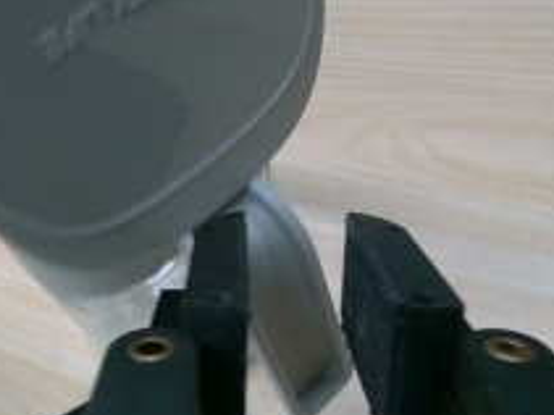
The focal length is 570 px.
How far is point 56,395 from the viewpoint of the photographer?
0.664ft

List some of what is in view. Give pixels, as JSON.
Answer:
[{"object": "lid", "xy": [72, 53]}]

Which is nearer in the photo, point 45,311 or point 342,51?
point 45,311

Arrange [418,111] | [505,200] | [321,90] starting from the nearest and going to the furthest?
1. [505,200]
2. [418,111]
3. [321,90]

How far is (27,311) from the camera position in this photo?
0.23 metres

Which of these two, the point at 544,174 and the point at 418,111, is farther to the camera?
the point at 418,111

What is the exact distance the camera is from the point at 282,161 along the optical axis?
0.861ft

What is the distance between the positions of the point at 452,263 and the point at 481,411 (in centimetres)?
14.9

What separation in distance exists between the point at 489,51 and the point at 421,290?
0.24m

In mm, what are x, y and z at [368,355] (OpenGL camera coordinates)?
(14, -23, -90)

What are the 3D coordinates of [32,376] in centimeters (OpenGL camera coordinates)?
(-9.3, -6.5, -21.0)

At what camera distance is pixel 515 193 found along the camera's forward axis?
0.23 m

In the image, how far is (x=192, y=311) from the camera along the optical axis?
0.07m

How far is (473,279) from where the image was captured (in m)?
0.20

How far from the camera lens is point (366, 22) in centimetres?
32.4

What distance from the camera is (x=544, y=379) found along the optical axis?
0.07m

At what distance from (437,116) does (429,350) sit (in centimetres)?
20.2

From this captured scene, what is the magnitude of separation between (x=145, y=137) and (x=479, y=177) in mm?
181
